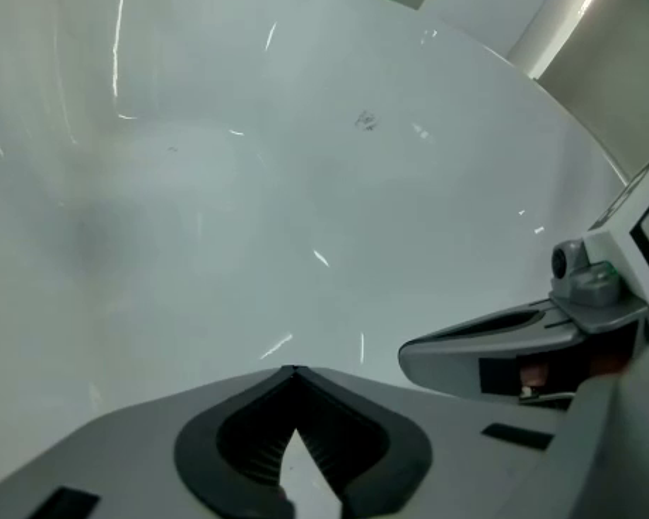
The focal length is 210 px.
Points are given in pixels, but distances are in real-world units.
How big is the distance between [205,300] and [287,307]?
0.121 meters

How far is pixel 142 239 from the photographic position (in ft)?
0.801

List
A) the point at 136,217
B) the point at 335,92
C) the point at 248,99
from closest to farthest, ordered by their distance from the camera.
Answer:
1. the point at 136,217
2. the point at 335,92
3. the point at 248,99

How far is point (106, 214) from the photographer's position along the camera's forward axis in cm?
22.6

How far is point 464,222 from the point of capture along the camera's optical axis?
26.3cm

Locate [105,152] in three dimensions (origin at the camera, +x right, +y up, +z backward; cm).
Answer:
(-42.4, 22.3, -26.4)

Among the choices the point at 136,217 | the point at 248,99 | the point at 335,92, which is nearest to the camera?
the point at 136,217

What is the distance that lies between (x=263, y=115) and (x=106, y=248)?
446 millimetres

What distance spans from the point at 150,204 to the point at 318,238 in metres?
0.302

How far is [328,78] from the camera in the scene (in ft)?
1.156

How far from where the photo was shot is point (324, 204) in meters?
0.400

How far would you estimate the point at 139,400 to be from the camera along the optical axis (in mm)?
155

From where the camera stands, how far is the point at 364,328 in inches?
13.37

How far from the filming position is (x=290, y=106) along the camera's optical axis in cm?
41.7

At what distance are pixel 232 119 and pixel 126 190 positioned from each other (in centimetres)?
32.3

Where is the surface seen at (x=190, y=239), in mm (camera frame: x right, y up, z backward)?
(-205, 32, -287)

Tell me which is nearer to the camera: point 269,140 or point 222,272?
point 222,272

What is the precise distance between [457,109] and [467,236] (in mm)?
172

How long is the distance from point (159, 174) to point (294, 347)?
0.392 m

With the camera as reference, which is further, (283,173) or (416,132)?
(283,173)

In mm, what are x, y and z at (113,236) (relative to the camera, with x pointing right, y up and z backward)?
(-302, 35, -220)

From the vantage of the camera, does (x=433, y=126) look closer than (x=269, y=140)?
Yes

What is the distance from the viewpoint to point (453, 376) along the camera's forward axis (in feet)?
0.340
